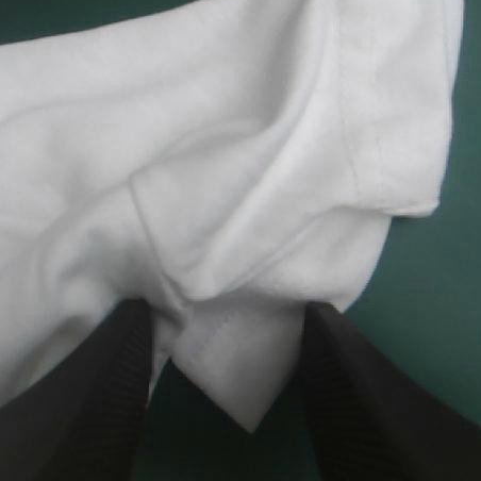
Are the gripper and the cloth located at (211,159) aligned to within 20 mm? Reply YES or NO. NO
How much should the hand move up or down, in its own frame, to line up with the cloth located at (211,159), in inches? 1.6 up
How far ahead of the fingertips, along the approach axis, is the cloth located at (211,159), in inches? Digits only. 0.3
